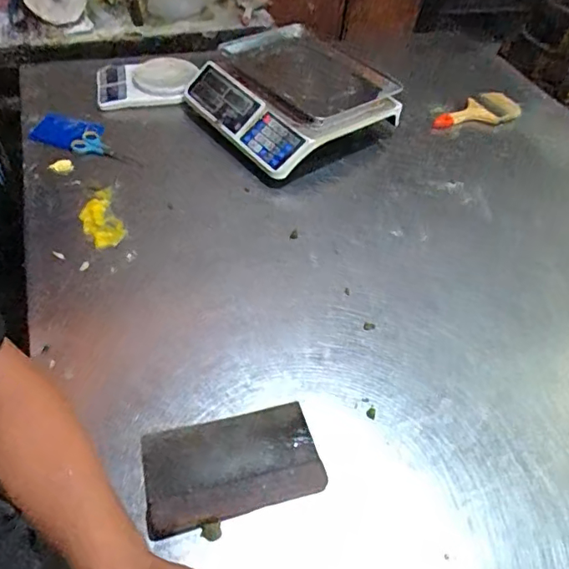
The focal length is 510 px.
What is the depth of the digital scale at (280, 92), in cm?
105.4
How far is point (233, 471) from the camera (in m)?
0.586
